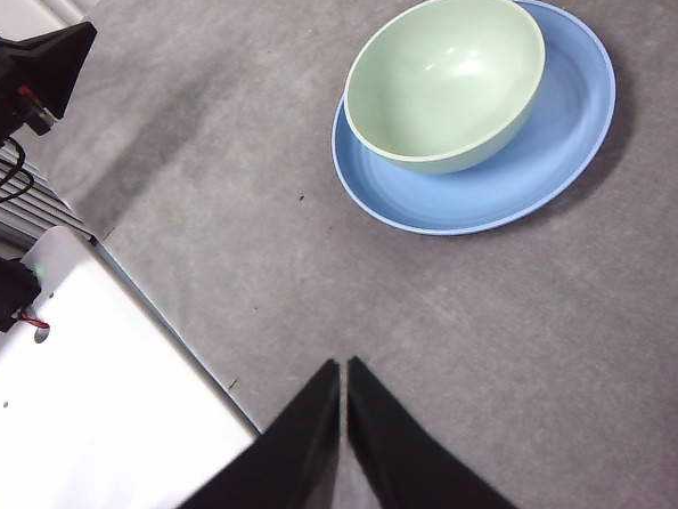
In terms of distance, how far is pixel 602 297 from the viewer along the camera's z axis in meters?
0.309

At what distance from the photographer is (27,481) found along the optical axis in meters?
0.433

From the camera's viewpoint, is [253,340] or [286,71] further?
[286,71]

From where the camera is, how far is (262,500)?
69 mm

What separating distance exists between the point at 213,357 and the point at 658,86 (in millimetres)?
374

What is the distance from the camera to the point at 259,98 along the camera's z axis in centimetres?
50.0

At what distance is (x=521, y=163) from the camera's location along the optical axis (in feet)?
1.183

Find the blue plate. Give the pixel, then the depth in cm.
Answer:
(558, 150), 35.0 cm

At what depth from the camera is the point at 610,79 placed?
1.086 ft

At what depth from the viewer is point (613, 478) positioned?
274 mm

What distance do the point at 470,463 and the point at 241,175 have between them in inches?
12.07

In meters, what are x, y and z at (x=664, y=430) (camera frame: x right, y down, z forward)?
(0.173, 0.093, 0.273)

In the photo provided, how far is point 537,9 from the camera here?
379 millimetres

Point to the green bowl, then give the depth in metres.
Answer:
[444,78], 0.403 metres

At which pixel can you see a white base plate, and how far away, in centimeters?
(81, 402), 44.1 centimeters

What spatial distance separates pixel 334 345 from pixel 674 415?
20.6 cm

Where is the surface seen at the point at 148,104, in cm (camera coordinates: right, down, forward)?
(-20.9, -16.5, 56.8)

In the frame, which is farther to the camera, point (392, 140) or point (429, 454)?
point (392, 140)

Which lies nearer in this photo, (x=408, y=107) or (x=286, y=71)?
(x=408, y=107)

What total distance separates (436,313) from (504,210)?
3.25 inches
